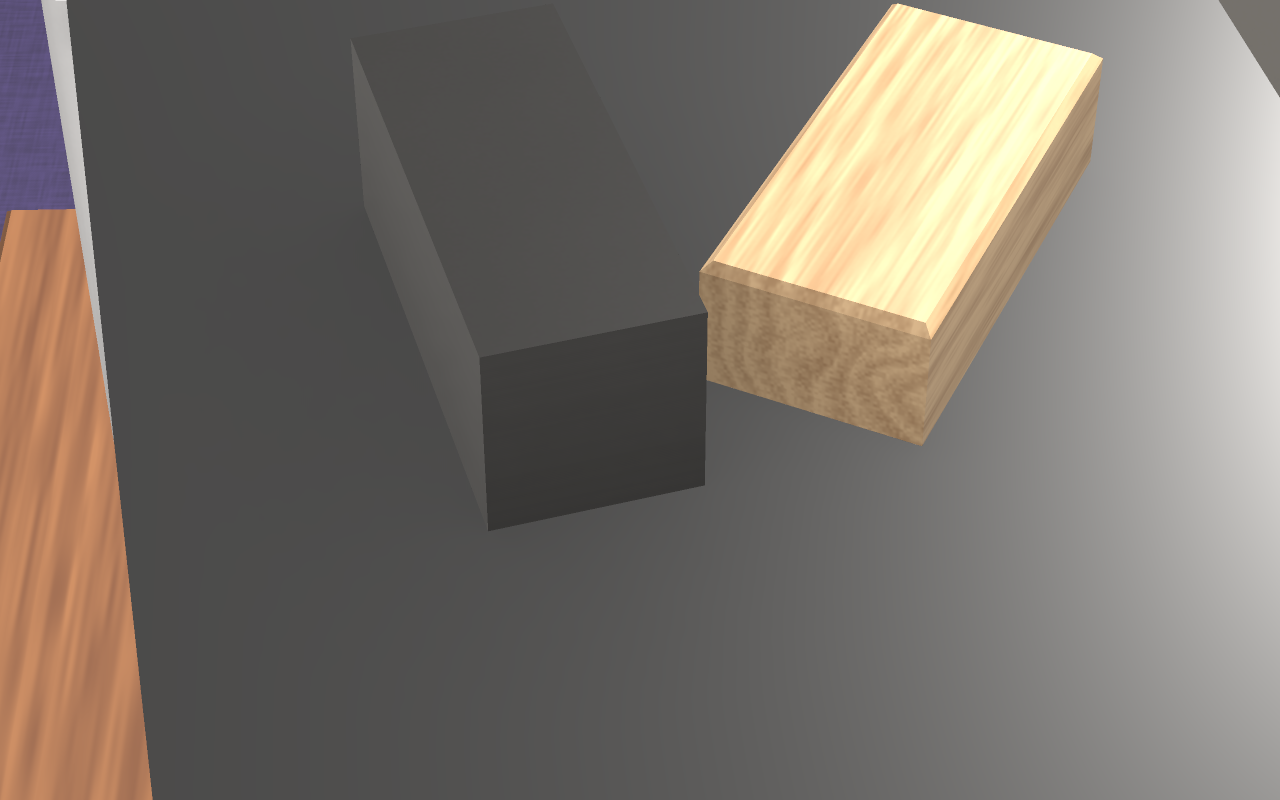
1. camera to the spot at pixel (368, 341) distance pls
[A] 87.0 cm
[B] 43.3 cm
[B] 43.3 cm
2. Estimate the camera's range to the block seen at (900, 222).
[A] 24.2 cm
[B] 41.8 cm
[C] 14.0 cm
[B] 41.8 cm
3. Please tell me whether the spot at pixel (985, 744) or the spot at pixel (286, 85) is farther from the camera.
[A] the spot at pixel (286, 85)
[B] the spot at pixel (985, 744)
[A] the spot at pixel (286, 85)
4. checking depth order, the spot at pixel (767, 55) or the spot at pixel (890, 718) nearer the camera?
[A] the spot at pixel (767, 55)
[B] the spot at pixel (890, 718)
[B] the spot at pixel (890, 718)
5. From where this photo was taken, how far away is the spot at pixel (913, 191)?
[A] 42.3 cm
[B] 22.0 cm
[A] 42.3 cm
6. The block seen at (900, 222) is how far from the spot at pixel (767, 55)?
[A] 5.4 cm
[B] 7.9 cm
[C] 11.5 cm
[B] 7.9 cm
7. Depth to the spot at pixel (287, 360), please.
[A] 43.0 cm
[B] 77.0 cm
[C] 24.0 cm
[A] 43.0 cm
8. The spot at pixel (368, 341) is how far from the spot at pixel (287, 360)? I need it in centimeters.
1.2 cm.
